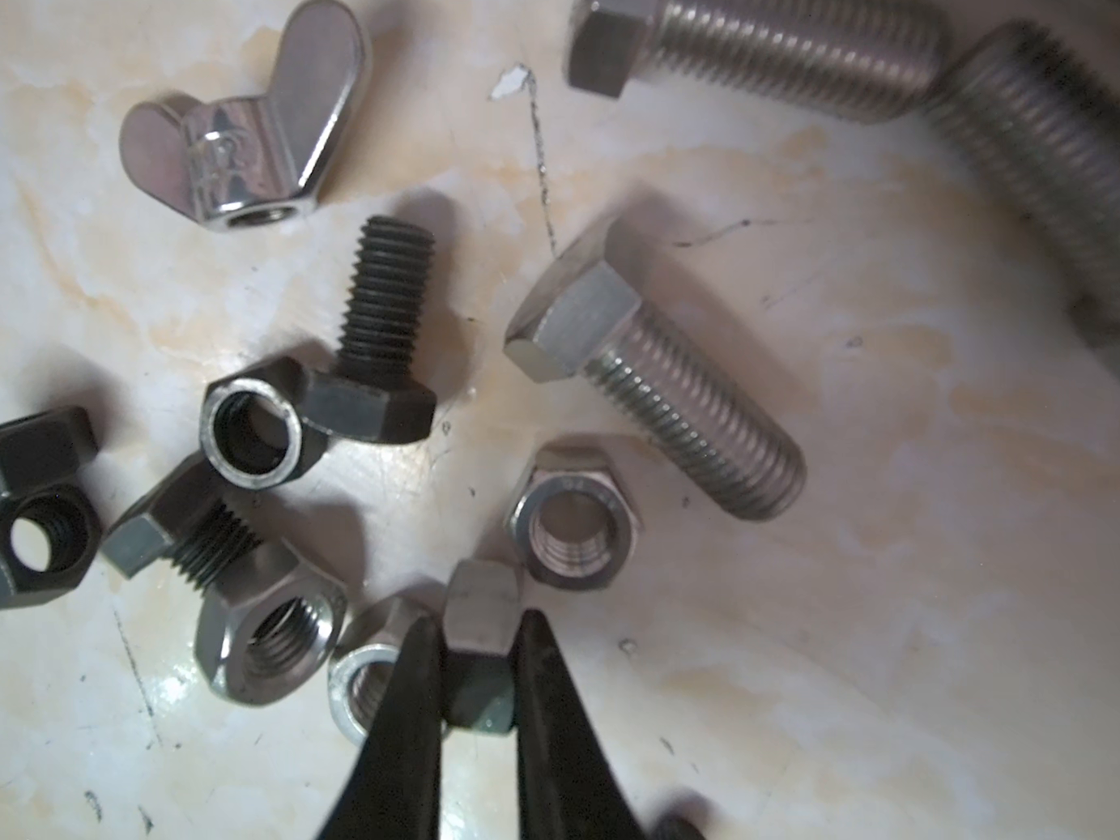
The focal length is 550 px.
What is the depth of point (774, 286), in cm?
9.4
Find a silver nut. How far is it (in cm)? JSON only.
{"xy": [573, 526], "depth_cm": 10.2}
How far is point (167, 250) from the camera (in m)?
0.11
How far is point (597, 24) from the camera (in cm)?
7.2
